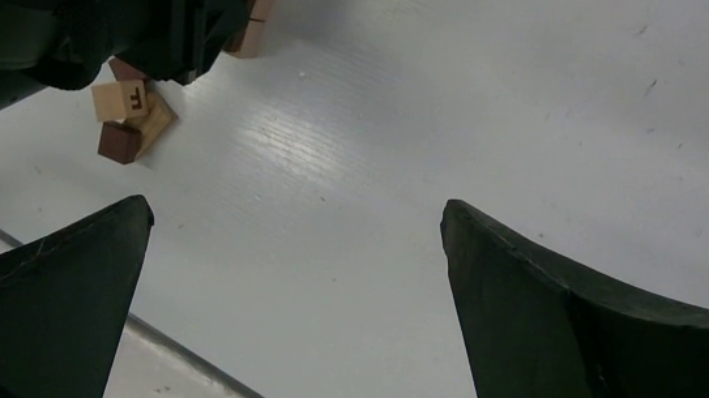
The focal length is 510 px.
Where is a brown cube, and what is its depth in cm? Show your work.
Pixel: (120, 141)
Edge pixels: (100, 138), (138, 148)
Size in the image = √((138 − 100)² + (148 − 138)²) = 39 px
True size ≈ 3.3 cm
Distance from the camera = focal length × true size / size in the image = 510 × 3.3 / 39 = 43.2 cm
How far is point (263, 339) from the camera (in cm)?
45.2
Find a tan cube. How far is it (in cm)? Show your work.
Pixel: (116, 101)
Edge pixels: (94, 104), (145, 97)
Size in the image = √((145 − 94)² + (104 − 97)²) = 51 px
True size ≈ 4.1 cm
Distance from the camera = focal length × true size / size in the image = 510 × 4.1 / 51 = 41.0 cm
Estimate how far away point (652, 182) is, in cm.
34.0
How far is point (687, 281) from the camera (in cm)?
34.2
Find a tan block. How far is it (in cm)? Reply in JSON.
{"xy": [161, 115], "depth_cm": 43.5}
